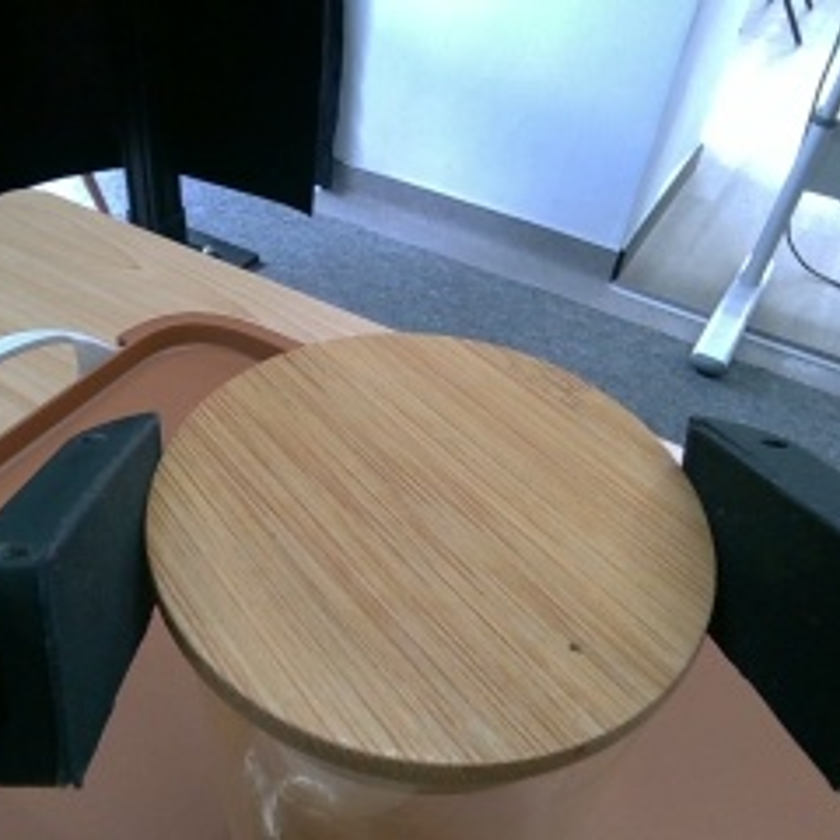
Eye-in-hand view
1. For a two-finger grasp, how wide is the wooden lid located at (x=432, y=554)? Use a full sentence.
In reality, the wooden lid located at (x=432, y=554) is 5.5 centimetres wide.
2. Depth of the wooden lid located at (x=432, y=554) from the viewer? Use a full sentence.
Along the camera's viewing axis, the wooden lid located at (x=432, y=554) is 7.4 centimetres out.
